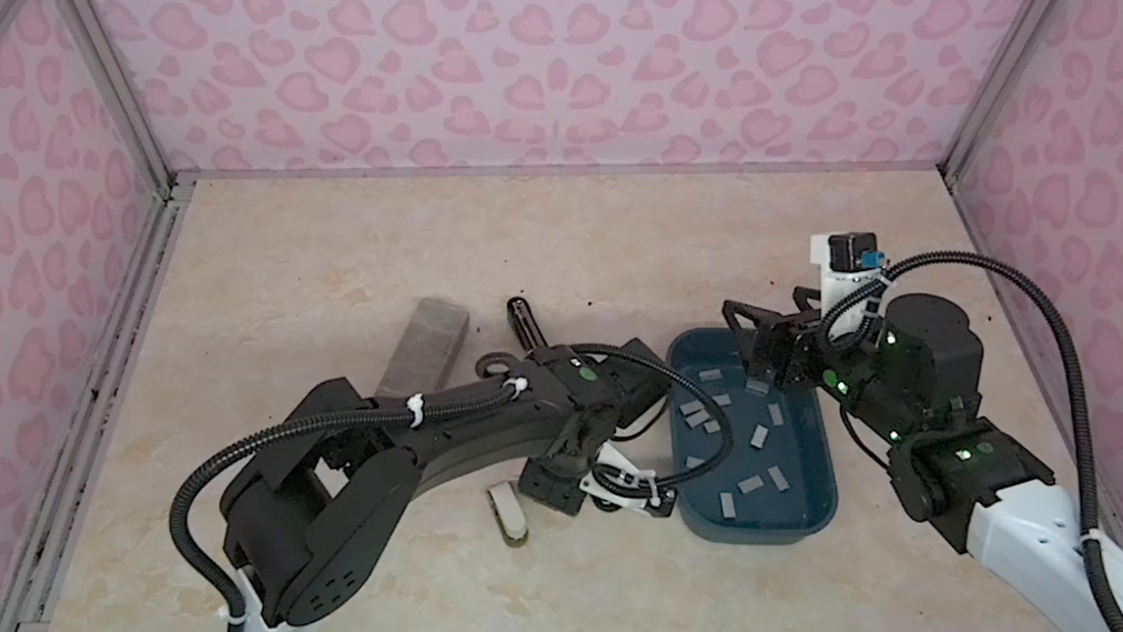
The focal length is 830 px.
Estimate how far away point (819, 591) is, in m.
0.854
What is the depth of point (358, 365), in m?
1.036
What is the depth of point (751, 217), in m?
1.193
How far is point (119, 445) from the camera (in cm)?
96.0
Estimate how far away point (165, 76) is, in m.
1.141
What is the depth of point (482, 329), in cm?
105.8
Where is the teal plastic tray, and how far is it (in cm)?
(772, 480), 92.2 cm
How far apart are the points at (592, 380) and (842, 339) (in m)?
0.220
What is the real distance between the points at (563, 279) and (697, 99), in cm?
32.5
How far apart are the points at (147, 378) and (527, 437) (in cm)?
61.6
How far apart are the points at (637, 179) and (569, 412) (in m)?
0.653
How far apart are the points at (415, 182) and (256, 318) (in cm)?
30.8
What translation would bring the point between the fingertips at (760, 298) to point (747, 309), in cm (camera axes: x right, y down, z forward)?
-3.0, 0.6, -6.0
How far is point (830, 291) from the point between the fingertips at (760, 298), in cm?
10.7
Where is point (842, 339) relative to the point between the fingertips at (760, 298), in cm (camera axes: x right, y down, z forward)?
3.9, 2.8, -10.5
